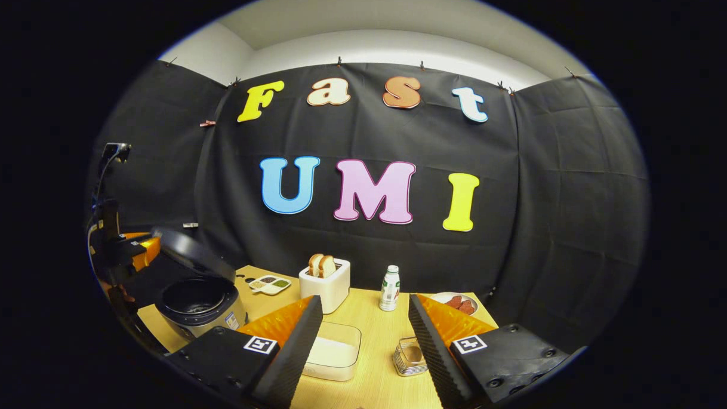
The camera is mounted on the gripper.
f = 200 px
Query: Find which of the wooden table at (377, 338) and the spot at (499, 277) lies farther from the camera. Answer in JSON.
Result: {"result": "spot at (499, 277)"}
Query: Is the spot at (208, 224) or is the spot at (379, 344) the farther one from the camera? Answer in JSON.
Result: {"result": "spot at (208, 224)"}
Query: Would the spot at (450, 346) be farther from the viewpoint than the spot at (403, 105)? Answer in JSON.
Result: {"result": false}
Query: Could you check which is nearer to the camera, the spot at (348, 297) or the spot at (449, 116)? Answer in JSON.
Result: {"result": "spot at (348, 297)"}
